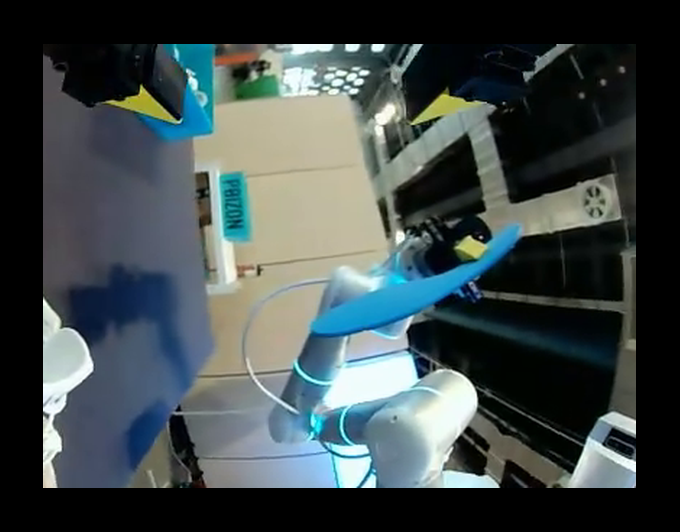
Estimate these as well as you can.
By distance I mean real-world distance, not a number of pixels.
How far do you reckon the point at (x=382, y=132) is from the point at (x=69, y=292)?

8.4 metres

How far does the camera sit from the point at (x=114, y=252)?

0.4 metres

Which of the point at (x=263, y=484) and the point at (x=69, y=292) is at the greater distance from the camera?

the point at (x=263, y=484)

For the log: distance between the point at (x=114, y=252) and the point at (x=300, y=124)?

2.5 metres

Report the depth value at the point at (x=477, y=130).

4.8 metres

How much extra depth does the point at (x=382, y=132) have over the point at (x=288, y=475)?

5.6 metres

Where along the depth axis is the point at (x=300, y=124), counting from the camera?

2.6 metres

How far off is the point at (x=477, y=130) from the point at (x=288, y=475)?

5.8 metres

